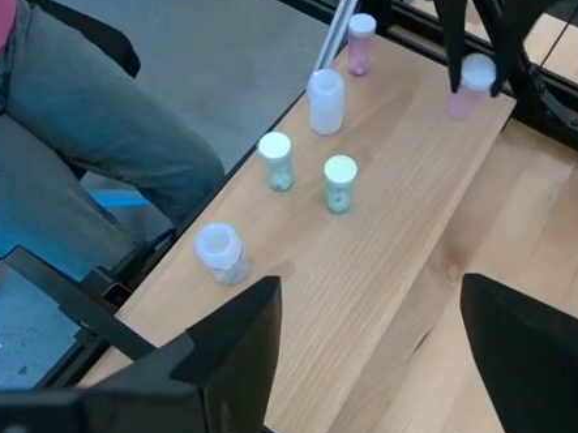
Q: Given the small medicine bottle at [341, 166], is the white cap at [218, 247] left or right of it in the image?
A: left
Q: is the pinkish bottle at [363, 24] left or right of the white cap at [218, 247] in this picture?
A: right
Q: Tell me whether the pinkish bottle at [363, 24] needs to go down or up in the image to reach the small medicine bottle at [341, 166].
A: down
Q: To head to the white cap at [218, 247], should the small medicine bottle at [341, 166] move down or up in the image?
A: down
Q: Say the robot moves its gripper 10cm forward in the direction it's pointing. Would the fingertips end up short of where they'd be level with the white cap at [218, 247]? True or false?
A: true
